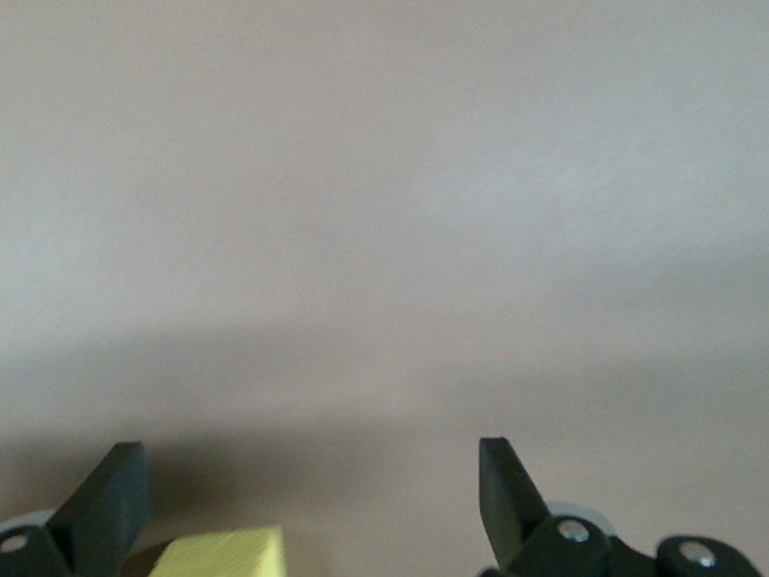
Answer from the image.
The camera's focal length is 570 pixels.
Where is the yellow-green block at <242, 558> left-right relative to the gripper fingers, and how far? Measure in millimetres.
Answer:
44 mm to the left
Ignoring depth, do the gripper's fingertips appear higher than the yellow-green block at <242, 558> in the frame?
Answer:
Yes
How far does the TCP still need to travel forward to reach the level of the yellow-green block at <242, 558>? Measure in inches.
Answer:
Approx. 4 in
